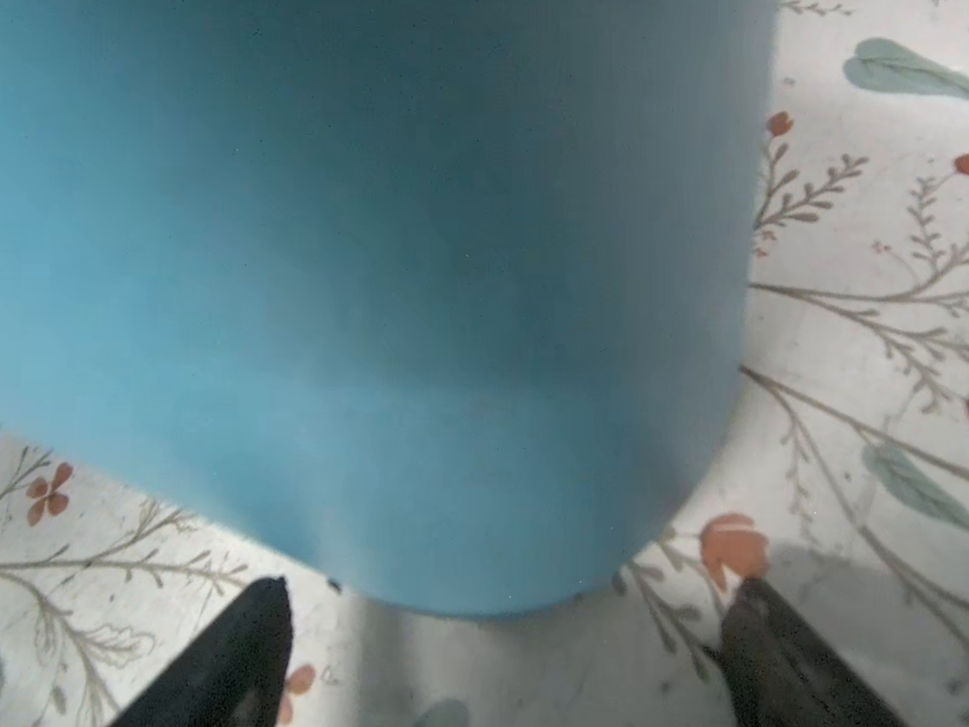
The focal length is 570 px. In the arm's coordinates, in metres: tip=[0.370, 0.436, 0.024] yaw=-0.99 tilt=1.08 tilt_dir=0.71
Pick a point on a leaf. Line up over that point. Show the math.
Leaf: at (888, 71)
Going straight down, the gripper lands at: (511, 615)
Gap right in the picture ≈ 0.100 m
Gap up in the picture ≈ 0.112 m
Picture right, in the arm's axes = (cos(yaw), sin(yaw)) = (cos(-0.99), sin(-0.99)) = (0.549, -0.836)
Picture up, in the arm's axes = (-sin(yaw), cos(yaw)) = (0.836, 0.549)
Move = gap right · picture right + gap up · picture up = 0.100 · (0.549, -0.836) + 0.112 · (0.836, 0.549) = (0.149, -0.022) m
Target = tip + move = (0.370, 0.436) + (0.149, -0.022) = (0.519, 0.414) m
Distance to move = √(0.149² + (-0.022)²) = 0.151 m
Lined up to begin with (within 0.02 m)? 0.151 ≥ 0.02, so no
